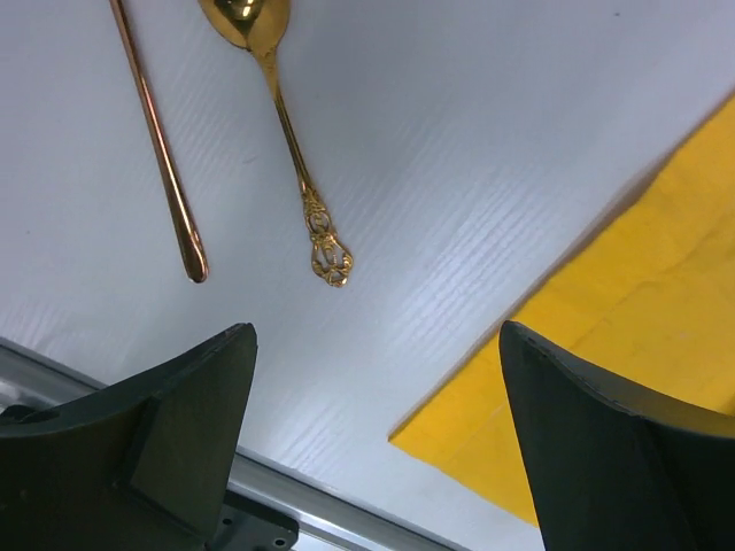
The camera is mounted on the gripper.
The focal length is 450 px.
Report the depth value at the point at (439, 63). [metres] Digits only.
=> 0.191
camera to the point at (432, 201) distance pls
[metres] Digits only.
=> 0.216
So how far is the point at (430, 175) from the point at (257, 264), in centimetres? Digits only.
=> 9.6
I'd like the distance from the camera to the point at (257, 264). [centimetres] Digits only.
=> 22.8
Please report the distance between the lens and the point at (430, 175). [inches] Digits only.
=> 8.3
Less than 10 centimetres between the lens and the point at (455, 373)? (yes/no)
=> no
